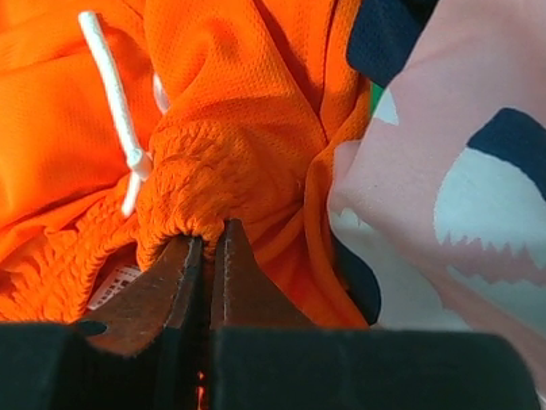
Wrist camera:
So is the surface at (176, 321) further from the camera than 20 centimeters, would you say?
nope
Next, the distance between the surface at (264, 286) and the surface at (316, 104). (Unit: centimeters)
10.1
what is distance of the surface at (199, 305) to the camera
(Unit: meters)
0.093
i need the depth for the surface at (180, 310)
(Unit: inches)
3.3
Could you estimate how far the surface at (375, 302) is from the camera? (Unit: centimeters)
16.7
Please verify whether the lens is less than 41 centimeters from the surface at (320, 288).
yep
